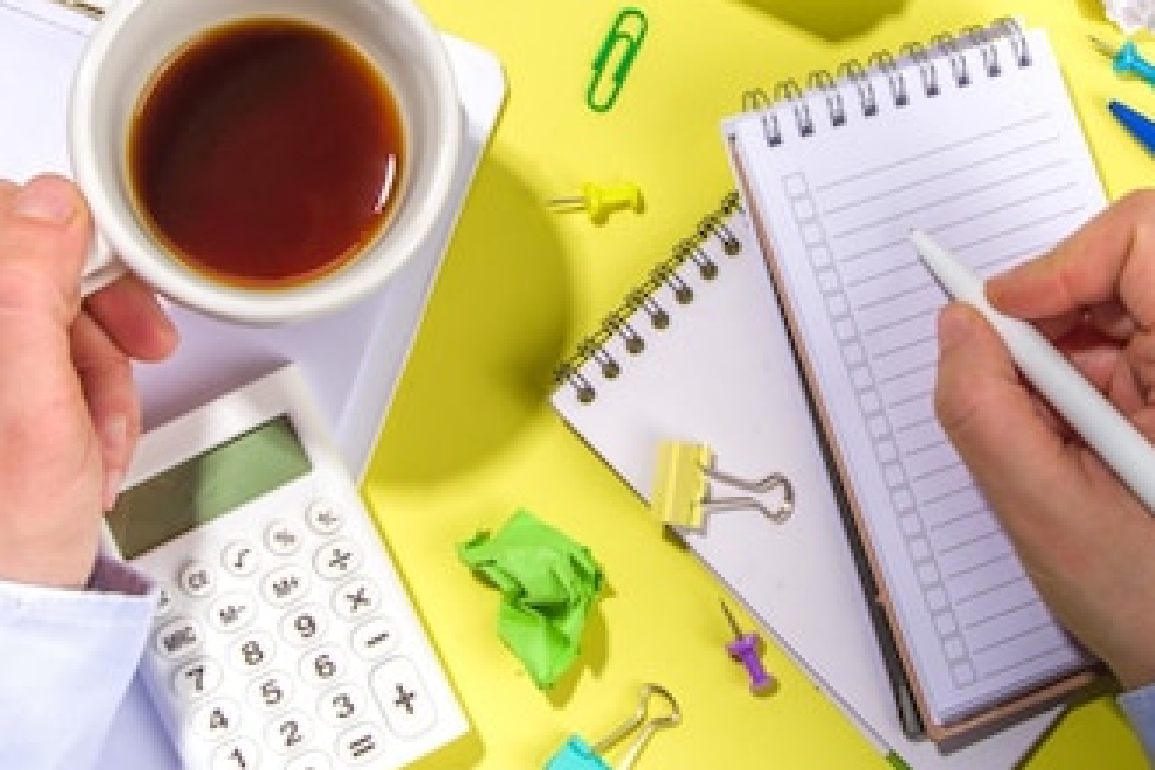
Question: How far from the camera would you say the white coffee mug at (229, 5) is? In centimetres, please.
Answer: 48.7

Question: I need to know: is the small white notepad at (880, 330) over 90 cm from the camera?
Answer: No.

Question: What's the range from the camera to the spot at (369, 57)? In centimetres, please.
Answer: 49.5

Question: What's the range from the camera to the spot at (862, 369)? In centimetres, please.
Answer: 54.8

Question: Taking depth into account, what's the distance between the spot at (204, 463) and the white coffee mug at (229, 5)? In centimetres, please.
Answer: 11.5

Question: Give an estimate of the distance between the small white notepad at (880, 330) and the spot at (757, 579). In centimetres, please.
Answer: 6.9

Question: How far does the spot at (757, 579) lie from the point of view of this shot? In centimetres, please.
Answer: 54.6

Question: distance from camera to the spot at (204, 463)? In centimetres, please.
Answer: 52.5

